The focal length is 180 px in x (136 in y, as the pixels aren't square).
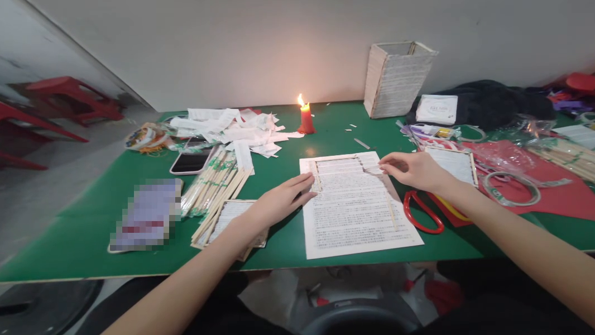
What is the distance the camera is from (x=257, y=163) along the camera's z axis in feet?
1.46

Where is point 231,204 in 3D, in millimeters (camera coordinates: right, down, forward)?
(-122, 95, 369)

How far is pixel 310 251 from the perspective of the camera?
0.29 meters

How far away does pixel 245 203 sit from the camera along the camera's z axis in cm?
36.7

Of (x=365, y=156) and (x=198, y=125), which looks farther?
(x=198, y=125)

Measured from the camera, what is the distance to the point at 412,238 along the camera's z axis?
26.7 centimetres

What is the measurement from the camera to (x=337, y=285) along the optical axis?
80.7 centimetres

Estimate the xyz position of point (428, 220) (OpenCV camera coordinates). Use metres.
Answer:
(0.227, 0.123, 0.276)

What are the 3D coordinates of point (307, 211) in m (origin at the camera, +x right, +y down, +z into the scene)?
(0.021, 0.109, 0.333)

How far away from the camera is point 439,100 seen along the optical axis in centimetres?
42.6

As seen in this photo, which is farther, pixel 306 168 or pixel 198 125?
pixel 198 125

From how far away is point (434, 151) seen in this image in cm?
36.6

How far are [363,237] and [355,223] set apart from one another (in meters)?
0.03

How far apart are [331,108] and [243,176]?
0.40 meters

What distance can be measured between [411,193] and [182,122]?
58.0 centimetres

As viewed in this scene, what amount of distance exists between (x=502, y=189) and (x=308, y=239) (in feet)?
1.34

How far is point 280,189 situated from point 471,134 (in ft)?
1.78

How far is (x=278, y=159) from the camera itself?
444mm

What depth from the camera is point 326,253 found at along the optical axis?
28.0cm

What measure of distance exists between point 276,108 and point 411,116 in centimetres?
43.1
